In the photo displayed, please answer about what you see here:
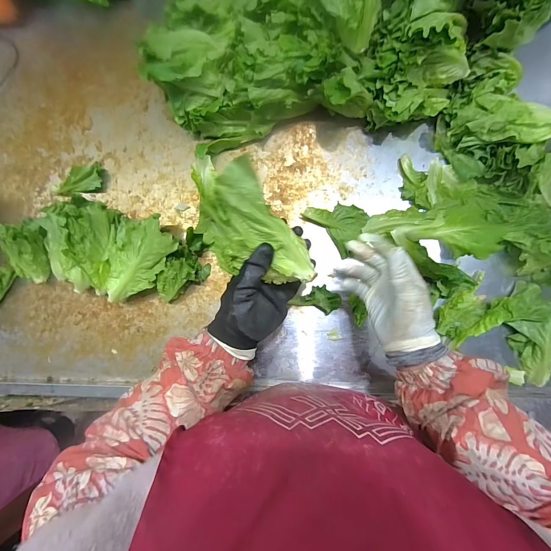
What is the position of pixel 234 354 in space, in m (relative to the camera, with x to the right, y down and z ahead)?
(-0.048, 0.092, 0.322)

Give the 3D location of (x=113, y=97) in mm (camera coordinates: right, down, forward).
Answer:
(-301, -330, 508)

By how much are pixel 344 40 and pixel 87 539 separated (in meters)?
0.578

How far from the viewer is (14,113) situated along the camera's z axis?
50.9 centimetres

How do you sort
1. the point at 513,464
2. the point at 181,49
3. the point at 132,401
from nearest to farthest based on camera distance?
the point at 513,464 → the point at 132,401 → the point at 181,49

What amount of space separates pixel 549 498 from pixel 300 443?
22.4 cm

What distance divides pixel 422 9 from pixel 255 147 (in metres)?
0.276

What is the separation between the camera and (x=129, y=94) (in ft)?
1.660

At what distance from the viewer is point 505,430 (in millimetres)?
274

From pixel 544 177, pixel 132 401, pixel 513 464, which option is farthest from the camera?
pixel 544 177

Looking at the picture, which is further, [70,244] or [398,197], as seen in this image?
[398,197]

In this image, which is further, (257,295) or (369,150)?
(369,150)

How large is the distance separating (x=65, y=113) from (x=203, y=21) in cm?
30.2

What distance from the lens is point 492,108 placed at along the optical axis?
1.421 ft

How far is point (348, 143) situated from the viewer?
48.2 cm

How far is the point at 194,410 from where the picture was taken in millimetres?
300

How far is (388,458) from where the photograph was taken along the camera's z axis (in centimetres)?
20.5

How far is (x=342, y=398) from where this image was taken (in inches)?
11.31

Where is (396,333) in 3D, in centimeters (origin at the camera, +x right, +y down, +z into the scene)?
(13.2, 6.3, 31.2)

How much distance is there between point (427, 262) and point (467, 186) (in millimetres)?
136

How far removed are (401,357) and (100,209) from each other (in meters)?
0.468

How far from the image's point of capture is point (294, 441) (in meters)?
0.211

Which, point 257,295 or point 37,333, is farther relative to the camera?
point 37,333
